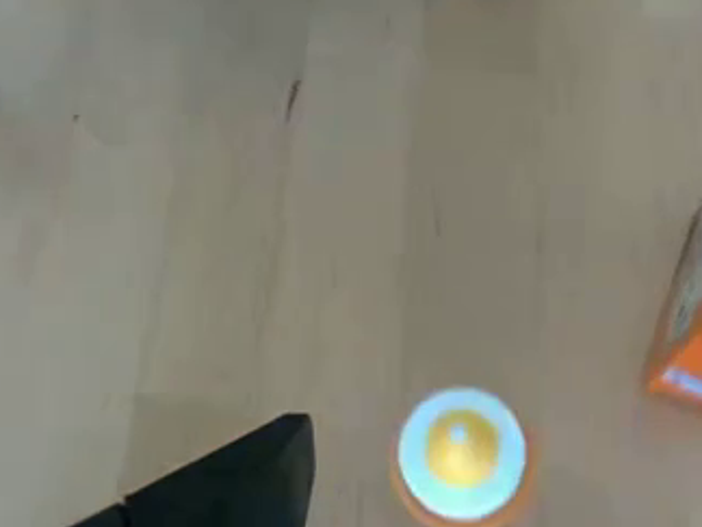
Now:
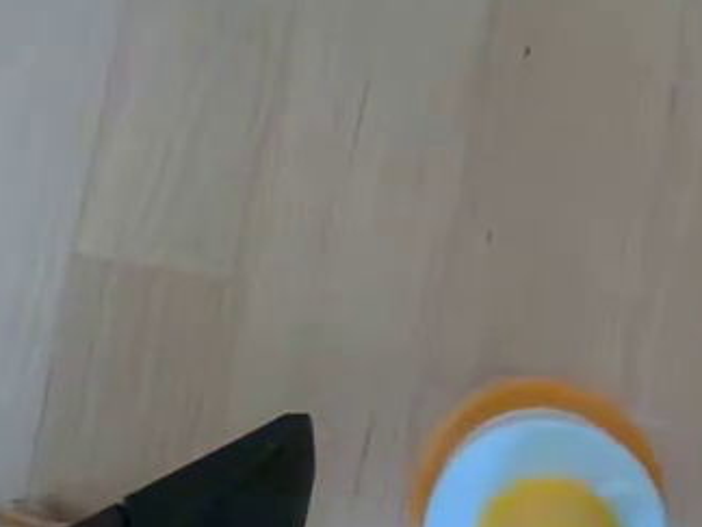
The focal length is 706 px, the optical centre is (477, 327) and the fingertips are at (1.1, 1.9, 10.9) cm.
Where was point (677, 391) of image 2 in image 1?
[567, 437]
